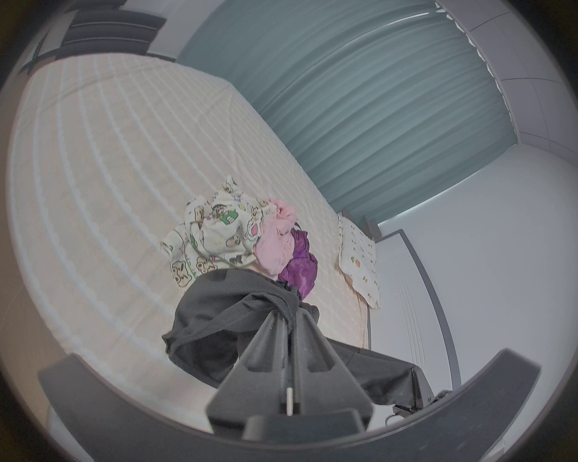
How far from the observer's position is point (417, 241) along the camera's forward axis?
3.440 feet

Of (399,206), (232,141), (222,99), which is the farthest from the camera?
(399,206)

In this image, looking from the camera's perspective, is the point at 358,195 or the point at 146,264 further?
the point at 358,195

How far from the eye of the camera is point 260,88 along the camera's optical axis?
1.20 metres

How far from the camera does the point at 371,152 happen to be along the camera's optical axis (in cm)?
127.6

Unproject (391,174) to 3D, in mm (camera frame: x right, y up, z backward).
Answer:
(1023, 563, -1319)

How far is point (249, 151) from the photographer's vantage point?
67.5cm

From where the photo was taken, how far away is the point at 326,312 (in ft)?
1.86

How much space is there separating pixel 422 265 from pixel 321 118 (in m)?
1.47

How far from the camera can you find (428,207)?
121.4 centimetres

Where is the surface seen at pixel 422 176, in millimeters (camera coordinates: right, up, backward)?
(1360, 548, -1224)

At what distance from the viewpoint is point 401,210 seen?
1.48 meters

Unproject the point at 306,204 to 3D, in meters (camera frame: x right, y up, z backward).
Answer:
(0.103, 0.154, -0.898)

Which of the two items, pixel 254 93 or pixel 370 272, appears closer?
pixel 370 272

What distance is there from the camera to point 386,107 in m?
1.02

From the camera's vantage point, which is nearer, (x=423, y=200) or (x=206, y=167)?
(x=206, y=167)

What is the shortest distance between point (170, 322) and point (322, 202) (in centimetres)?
115.5

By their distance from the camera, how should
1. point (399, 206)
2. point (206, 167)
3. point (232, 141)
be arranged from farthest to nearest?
point (399, 206)
point (232, 141)
point (206, 167)

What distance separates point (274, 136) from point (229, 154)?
0.70 metres

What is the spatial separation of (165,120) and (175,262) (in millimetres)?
467

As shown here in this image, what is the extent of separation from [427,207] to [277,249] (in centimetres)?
164.3

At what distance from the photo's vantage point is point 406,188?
1.35 metres

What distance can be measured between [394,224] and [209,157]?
1676mm
